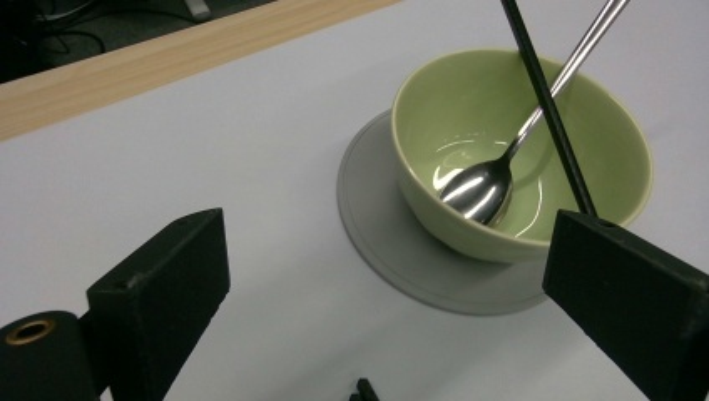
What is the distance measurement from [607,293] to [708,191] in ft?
0.826

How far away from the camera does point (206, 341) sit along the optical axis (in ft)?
0.608

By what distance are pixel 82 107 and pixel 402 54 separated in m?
0.268

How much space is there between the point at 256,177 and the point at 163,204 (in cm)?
6.0

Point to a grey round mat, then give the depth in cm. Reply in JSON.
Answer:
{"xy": [435, 276], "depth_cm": 20.2}

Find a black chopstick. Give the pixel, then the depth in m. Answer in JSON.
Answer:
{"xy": [549, 104], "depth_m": 0.176}

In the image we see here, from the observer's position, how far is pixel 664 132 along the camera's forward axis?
26.9 centimetres

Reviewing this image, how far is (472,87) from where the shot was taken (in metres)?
0.215

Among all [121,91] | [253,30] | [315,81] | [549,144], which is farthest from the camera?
[253,30]

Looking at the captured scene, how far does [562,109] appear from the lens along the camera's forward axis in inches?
8.15

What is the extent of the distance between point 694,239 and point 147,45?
45.5 centimetres

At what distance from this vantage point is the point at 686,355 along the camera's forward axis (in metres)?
0.061

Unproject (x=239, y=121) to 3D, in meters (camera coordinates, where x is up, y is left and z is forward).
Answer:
(0.058, 0.084, 0.264)

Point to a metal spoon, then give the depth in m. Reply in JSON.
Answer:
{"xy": [479, 189], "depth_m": 0.194}

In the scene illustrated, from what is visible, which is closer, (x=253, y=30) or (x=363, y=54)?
(x=363, y=54)

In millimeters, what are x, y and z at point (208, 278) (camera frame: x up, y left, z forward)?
(-17, 33, 81)

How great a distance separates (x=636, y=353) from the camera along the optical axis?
0.226 ft

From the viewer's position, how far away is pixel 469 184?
197mm

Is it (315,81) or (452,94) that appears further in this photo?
(315,81)

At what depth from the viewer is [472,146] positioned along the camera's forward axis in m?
0.233
